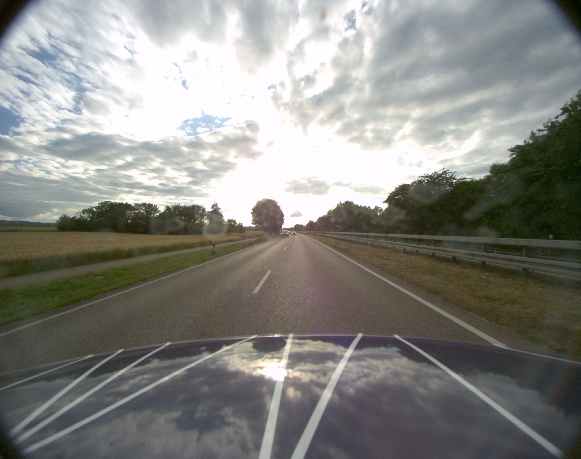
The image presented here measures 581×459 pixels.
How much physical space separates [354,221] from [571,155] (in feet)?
156

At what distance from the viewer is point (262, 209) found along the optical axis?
6162cm

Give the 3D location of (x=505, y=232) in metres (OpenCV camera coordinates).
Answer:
(18.94, 0.08, 18.05)

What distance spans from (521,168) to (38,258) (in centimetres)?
3232

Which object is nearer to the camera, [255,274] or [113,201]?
[255,274]

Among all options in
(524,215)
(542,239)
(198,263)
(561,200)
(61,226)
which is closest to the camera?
(198,263)

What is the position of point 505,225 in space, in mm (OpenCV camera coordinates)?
(19271, -551, 18355)

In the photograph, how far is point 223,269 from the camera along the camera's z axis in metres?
9.04

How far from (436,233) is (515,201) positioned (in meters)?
10.7

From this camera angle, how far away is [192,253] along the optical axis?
21.5 metres

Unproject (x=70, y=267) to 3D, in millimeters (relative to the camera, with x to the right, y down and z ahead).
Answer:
(-13917, 2252, 12858)

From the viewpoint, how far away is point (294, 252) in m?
15.3

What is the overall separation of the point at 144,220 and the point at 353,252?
6514 centimetres

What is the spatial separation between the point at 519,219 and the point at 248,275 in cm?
2344

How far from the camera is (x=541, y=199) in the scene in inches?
524

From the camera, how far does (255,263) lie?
10489 mm

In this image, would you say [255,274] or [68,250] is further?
[68,250]

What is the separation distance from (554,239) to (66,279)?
1232 inches

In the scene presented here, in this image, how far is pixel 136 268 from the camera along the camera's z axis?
1317 centimetres

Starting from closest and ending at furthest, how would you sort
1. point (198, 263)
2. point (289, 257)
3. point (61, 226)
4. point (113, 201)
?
point (198, 263) → point (289, 257) → point (61, 226) → point (113, 201)

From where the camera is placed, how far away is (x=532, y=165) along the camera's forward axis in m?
14.4

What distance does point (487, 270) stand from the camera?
7350mm

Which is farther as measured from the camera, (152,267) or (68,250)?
(68,250)
